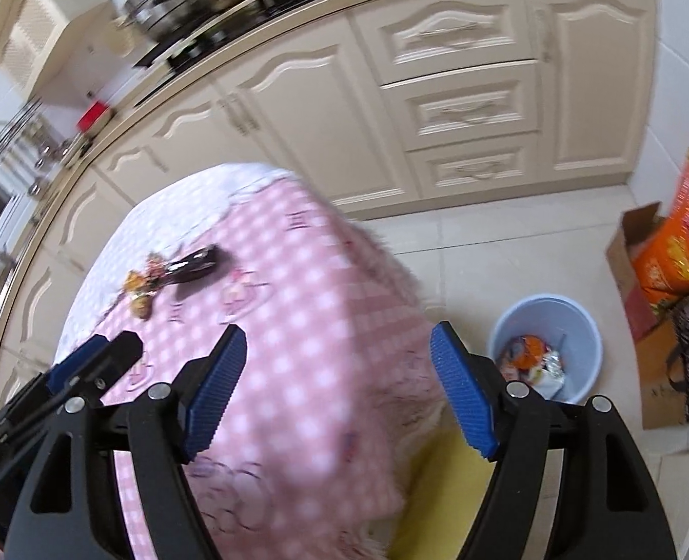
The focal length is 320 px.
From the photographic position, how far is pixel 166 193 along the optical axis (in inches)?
17.23

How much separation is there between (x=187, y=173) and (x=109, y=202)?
46.6cm

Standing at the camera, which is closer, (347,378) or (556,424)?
(556,424)

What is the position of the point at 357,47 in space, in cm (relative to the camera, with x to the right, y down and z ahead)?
(3.3, -52.1, 57.6)

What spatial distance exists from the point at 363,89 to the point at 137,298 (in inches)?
26.89

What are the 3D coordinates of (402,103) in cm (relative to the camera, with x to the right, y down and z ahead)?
(15.1, -44.2, 70.4)

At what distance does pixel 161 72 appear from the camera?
1.079m

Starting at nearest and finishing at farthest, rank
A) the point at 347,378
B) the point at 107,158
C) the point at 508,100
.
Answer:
the point at 347,378
the point at 508,100
the point at 107,158

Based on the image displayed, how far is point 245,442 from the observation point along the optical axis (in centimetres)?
19.0

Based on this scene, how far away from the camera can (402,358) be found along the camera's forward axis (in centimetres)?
25.5

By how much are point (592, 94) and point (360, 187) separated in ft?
2.600

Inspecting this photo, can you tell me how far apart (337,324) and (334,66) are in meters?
0.678

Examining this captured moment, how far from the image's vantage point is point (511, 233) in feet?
3.034

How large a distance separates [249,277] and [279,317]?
55 mm

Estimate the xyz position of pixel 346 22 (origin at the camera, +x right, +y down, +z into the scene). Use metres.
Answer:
(0.006, -0.553, 0.521)

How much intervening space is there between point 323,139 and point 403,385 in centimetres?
77.8

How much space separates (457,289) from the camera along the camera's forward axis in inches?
36.47

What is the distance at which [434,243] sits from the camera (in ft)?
3.377

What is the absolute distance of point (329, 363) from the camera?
19.7 centimetres

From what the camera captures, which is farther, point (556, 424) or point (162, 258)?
point (162, 258)

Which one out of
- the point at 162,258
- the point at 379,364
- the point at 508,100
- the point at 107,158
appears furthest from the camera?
the point at 107,158

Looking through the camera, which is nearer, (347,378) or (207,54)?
(347,378)

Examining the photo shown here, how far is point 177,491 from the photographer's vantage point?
4.6 centimetres
